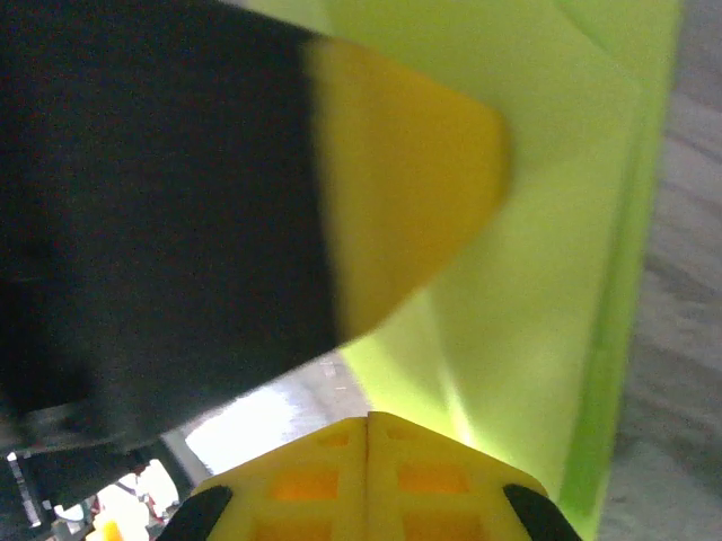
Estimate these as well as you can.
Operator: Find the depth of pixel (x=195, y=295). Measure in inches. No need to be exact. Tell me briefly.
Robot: Around 2 inches.
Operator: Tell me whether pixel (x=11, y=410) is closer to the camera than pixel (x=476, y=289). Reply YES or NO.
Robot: YES
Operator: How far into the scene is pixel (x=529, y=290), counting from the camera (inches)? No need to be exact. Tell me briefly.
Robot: 3 inches or so.
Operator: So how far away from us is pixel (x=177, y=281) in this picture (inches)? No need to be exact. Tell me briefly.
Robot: Pixel (x=177, y=281) sits about 2 inches away.
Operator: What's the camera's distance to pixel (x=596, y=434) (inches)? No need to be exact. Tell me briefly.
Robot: About 3 inches.
